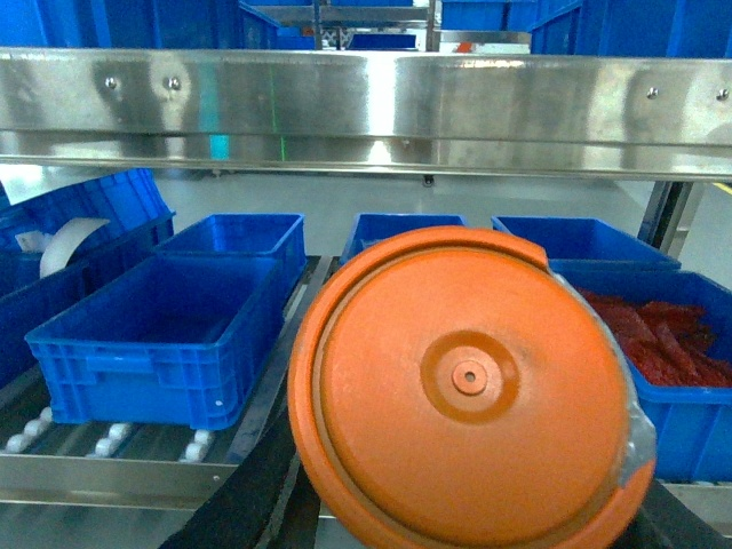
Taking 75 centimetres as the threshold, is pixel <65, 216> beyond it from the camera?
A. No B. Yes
B
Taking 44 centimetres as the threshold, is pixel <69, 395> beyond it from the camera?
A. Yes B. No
A
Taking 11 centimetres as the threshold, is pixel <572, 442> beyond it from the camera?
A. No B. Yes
A
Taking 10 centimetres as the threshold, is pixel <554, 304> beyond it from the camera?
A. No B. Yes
A
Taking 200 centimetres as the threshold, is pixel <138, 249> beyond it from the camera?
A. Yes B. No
B
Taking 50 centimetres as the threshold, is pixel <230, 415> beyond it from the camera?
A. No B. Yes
B
